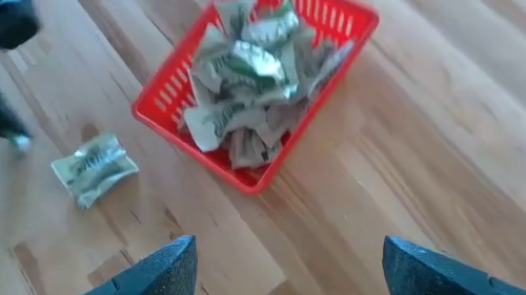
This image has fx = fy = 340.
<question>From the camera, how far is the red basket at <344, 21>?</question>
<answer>25.0 centimetres</answer>
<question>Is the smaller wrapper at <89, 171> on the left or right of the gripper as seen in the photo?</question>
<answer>Left</answer>
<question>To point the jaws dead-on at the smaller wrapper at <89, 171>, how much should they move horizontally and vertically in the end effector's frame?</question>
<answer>Left 16.2 centimetres; down 3.3 centimetres</answer>
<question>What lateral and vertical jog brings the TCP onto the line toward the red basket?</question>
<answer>Right 4.8 centimetres; up 8.4 centimetres</answer>
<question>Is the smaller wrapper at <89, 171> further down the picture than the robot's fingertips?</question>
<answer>No</answer>
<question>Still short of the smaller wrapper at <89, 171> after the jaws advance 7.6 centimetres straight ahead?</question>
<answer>Yes</answer>
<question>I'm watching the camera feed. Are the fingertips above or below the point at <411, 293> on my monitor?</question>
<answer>Above</answer>
